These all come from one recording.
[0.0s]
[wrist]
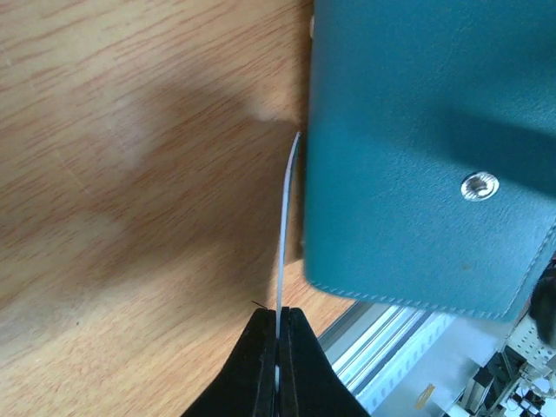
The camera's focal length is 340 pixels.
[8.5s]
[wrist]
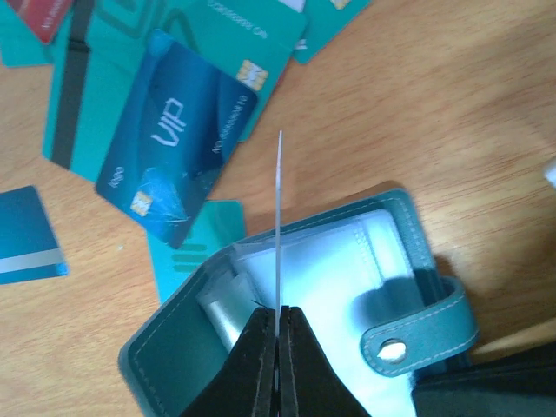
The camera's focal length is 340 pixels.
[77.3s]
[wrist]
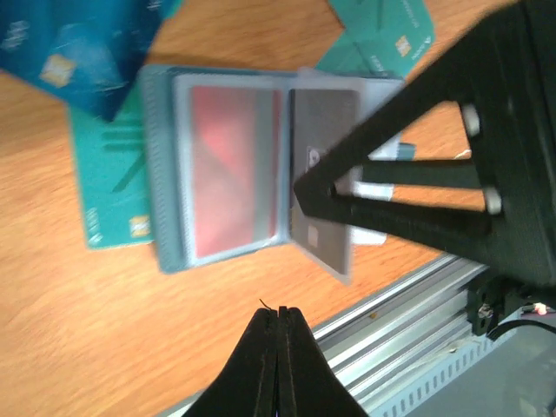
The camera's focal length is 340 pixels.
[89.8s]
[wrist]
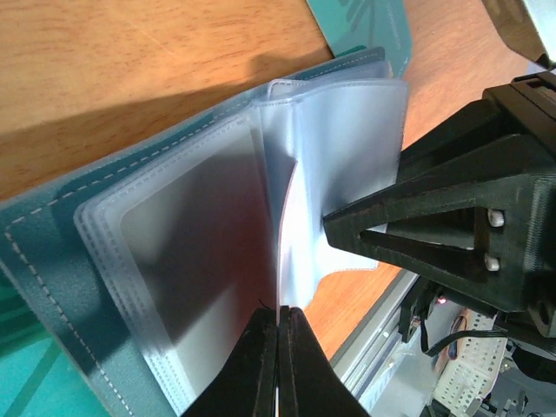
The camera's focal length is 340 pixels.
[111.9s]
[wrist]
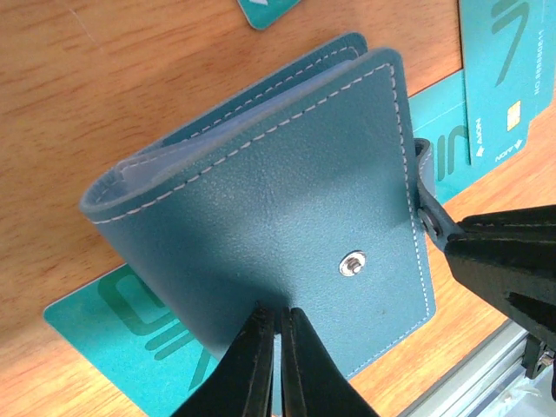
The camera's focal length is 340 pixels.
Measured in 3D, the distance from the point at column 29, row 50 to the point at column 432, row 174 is 10.0 centimetres.
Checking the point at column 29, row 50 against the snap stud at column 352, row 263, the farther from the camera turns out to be the snap stud at column 352, row 263.
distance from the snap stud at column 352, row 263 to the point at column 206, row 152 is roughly 5.3 centimetres
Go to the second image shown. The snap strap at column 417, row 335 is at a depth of 12.3 centimetres.
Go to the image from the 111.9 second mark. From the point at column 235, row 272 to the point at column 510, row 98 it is 13.2 centimetres.
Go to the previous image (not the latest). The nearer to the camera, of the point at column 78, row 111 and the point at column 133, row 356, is the point at column 78, row 111.
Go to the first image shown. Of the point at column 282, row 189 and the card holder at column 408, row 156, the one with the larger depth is the point at column 282, row 189.
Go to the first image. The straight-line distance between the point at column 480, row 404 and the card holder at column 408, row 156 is 80.0 centimetres.
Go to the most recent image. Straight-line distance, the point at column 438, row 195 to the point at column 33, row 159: 13.7 centimetres.
